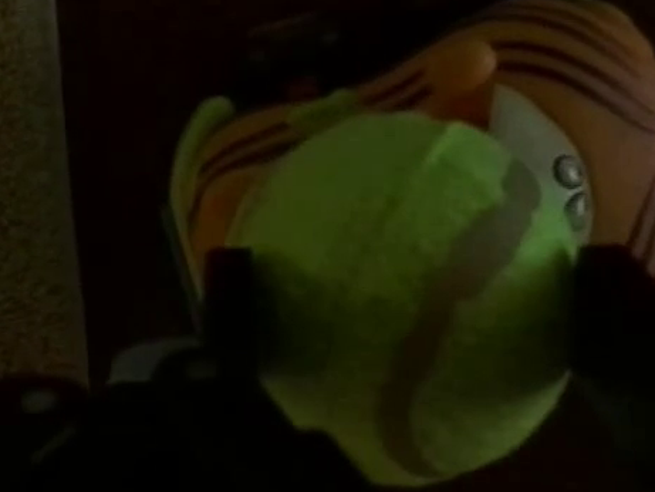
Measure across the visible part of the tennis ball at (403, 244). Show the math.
Physical size ~ 5.9 cm
Edge pixels: (373, 114), (456, 473)
Size in the image = sqrt((456 - 373)**2 + (473 - 114)**2) = 368 px
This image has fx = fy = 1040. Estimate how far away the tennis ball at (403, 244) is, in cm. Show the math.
Depth = focal length * physical size / size in the image = 1040 * 5.9 / 368 = 16.7 cm
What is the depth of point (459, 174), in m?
0.161
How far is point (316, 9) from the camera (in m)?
0.266
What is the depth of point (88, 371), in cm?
26.6
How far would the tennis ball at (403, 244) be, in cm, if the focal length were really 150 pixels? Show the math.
Depth = focal length * physical size / size in the image = 150 * 5.9 / 368 = 2.4 cm
